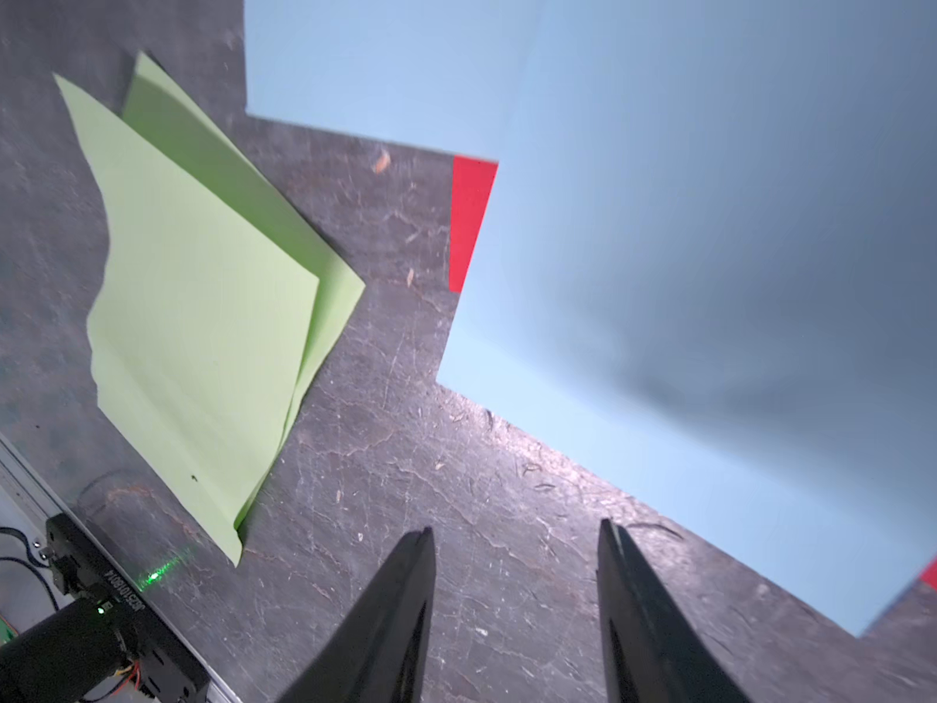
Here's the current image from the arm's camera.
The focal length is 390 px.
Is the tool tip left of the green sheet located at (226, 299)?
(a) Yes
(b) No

(b) No

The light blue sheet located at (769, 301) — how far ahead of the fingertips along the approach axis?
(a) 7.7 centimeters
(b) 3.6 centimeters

(b) 3.6 centimeters

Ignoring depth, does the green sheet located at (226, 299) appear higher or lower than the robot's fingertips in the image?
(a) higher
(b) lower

(a) higher

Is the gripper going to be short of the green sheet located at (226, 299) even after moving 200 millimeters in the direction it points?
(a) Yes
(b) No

(b) No

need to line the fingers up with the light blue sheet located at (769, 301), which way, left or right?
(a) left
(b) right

(b) right

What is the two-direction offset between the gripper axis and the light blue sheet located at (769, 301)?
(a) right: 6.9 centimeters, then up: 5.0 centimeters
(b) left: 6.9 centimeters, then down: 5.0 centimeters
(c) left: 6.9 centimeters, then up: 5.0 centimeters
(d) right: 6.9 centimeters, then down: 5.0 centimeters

(a) right: 6.9 centimeters, then up: 5.0 centimeters

